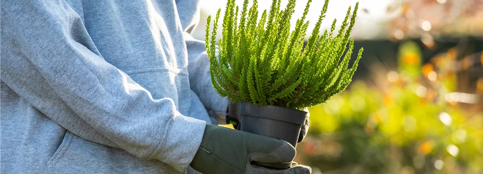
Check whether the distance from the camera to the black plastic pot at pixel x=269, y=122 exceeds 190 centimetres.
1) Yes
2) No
2
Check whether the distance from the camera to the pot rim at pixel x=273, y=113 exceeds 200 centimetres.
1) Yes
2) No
2
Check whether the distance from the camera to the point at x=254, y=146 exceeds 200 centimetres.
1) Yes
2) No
2
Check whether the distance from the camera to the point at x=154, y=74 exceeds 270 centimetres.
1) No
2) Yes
1
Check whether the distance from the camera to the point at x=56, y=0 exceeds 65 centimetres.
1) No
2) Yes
2
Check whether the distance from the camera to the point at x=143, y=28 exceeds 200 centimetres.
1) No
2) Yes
1
